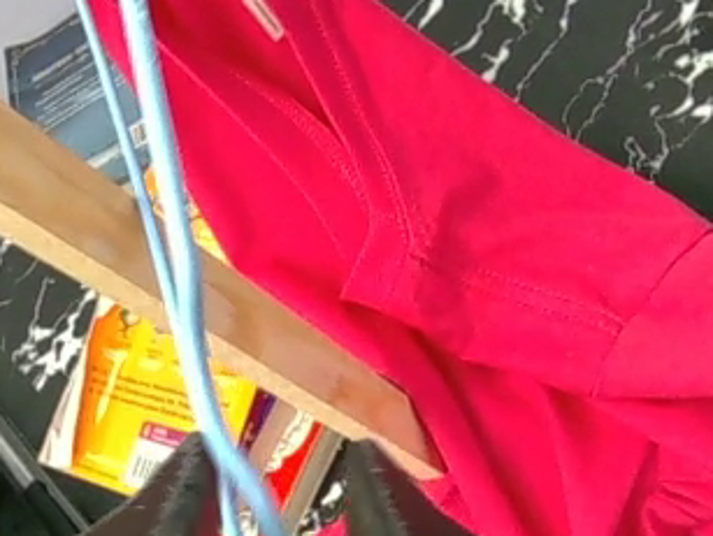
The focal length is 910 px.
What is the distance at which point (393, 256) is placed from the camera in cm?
34.6

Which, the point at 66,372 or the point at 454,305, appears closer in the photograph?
the point at 454,305

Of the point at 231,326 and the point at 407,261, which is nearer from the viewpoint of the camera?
the point at 231,326

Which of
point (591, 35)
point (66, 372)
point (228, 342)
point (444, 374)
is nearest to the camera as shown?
point (228, 342)

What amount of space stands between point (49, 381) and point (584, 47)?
1.354ft

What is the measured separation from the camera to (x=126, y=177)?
64.8 centimetres

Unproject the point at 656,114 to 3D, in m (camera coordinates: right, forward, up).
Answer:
(0.156, 0.494, 0.079)

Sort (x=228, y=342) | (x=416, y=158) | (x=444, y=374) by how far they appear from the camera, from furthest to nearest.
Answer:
(x=444, y=374)
(x=416, y=158)
(x=228, y=342)

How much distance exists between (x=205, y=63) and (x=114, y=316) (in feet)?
0.775

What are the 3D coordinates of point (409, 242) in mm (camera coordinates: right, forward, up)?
(19, 345, 9)

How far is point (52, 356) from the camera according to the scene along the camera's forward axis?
637 millimetres

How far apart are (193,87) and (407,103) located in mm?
80

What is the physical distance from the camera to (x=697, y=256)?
349 millimetres

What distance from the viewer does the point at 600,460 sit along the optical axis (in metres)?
0.354

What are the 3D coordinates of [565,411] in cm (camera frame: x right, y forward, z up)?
(8.2, 36.5, -5.8)

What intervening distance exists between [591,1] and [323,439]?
29.4cm

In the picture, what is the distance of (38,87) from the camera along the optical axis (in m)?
0.739

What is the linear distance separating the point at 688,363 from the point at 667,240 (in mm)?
47

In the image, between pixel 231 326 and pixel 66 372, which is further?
pixel 66 372

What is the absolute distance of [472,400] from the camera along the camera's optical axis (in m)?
0.371

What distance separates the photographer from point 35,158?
7.54 inches

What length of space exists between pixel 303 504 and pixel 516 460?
6.30 inches

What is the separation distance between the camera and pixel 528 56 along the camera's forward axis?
550 millimetres
